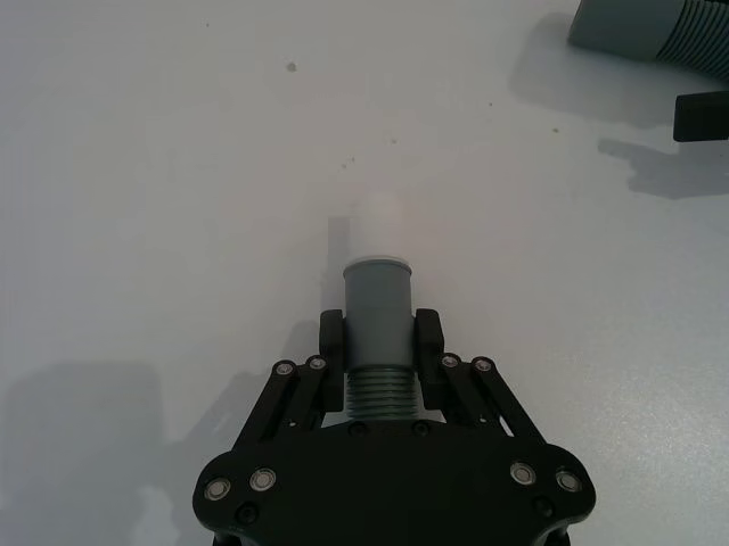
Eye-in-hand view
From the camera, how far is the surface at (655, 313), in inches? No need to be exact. ~7 in.
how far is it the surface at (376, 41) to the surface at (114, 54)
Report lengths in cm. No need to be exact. ~13 cm.
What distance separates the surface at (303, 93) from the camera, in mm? ~213 mm.
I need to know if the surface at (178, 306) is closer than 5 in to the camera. No.
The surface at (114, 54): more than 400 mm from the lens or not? No.
